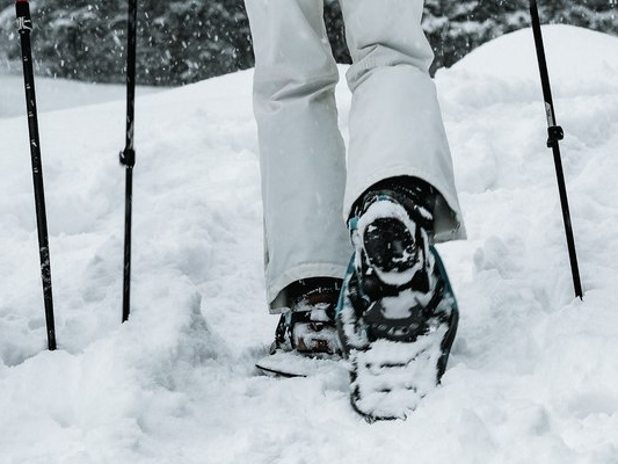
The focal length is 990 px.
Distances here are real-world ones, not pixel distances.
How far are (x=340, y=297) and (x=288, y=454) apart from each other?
0.34m

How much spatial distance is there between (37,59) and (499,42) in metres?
9.56

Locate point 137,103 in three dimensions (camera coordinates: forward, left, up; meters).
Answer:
(6.25, 0.98, 0.76)

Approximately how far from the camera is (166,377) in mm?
1891

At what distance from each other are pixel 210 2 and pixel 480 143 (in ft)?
36.1

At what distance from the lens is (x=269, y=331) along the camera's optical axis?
7.63 ft

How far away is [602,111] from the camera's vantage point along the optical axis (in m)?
4.40

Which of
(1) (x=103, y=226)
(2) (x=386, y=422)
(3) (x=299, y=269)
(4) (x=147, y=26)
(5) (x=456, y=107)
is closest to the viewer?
(2) (x=386, y=422)

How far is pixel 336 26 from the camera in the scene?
13290 millimetres

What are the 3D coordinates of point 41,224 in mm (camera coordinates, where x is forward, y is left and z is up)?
(2109, 506, 15)

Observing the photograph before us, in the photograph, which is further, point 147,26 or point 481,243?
point 147,26

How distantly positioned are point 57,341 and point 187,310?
26 cm

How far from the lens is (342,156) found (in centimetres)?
204

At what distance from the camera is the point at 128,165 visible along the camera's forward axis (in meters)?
2.24

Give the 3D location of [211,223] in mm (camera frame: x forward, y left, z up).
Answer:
(3012, 268, 25)

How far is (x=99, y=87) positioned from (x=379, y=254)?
1383 cm

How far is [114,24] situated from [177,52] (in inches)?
36.9

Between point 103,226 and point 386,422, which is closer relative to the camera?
point 386,422

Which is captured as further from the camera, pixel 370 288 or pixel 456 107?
pixel 456 107

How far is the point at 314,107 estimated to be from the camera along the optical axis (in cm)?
201

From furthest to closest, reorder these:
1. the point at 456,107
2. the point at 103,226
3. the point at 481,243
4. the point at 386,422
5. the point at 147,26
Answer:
the point at 147,26
the point at 456,107
the point at 103,226
the point at 481,243
the point at 386,422

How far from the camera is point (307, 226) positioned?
1.97m

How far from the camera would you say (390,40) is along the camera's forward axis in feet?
6.18
